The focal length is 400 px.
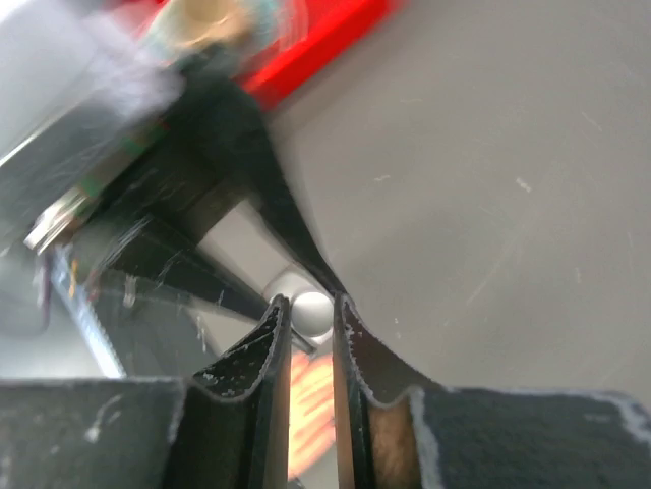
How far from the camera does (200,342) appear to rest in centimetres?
48.0

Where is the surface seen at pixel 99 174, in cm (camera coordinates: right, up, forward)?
(-6.1, 2.0, 10.7)

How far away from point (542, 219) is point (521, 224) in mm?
23

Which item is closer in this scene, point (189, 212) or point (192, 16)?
point (189, 212)

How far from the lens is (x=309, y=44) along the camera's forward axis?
0.46 m

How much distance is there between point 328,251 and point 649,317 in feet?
1.12

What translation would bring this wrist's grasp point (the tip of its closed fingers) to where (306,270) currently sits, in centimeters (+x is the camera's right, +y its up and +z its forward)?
(-0.5, 1.0, 2.8)

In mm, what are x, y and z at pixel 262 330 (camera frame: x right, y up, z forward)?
(-16, -21, 103)

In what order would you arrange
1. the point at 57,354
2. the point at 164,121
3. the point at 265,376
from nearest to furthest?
the point at 265,376 → the point at 164,121 → the point at 57,354

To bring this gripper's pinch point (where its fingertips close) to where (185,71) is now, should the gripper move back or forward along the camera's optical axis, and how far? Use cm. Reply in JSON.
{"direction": "back", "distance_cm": 3.4}

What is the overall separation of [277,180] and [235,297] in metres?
0.05

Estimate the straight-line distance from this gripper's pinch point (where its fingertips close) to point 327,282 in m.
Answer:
0.04

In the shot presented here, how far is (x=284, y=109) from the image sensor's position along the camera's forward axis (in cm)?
52.2

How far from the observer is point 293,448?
16.32 inches

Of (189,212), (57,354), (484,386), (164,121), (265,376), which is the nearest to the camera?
(265,376)

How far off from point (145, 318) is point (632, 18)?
685 mm

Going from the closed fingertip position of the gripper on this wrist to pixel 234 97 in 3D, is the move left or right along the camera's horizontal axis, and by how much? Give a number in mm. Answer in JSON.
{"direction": "left", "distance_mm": 23}

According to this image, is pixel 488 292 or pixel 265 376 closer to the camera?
pixel 265 376

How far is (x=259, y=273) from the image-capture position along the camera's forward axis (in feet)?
1.59

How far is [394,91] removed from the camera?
0.50 m

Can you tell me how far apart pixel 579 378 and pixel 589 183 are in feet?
0.69

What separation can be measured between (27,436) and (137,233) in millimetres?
90

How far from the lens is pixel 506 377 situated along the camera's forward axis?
415mm

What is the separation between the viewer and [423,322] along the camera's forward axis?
440 mm

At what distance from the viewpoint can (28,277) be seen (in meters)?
0.54

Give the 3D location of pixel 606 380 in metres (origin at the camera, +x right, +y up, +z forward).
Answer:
(0.284, -0.134, 0.398)

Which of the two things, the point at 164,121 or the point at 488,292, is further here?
the point at 488,292
